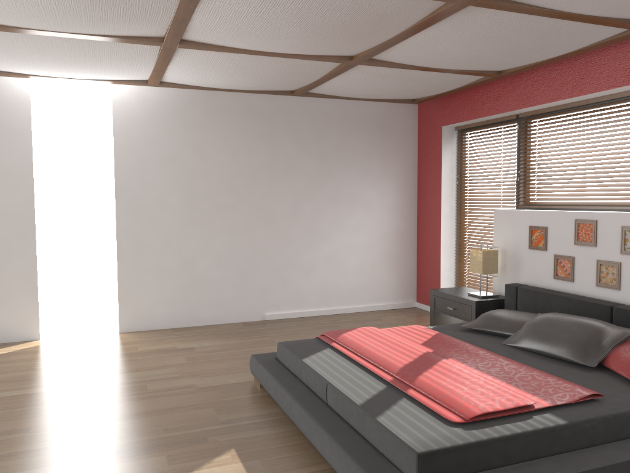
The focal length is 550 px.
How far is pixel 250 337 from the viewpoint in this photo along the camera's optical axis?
520cm

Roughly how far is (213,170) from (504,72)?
115 inches

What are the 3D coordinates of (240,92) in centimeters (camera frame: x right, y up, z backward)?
(-78, 150, -569)

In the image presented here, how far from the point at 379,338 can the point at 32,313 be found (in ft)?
11.1

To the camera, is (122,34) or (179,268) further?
(179,268)

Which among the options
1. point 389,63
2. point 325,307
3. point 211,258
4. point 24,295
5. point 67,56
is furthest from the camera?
point 325,307

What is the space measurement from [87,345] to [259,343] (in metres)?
1.54

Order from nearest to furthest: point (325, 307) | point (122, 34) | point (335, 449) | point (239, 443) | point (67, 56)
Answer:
point (335, 449)
point (239, 443)
point (122, 34)
point (67, 56)
point (325, 307)

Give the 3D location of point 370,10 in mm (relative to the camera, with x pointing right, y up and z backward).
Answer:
(309, 1255, -3029)

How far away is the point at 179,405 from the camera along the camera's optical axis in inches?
137

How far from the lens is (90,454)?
2.81 metres

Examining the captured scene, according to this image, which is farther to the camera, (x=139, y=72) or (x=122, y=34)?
(x=139, y=72)

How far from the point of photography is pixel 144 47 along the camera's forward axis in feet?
12.6

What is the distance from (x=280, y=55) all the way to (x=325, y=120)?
2062mm

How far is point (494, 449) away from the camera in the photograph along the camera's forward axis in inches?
89.1

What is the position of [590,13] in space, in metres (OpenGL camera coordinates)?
(1.58, 1.28, -3.14)

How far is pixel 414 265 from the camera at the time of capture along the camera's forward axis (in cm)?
657

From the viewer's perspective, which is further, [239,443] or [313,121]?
[313,121]

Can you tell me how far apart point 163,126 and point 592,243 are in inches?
157

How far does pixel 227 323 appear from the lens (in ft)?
18.9

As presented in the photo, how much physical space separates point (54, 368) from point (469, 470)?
11.0 feet

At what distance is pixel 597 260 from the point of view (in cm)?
404

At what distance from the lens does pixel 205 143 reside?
5591mm
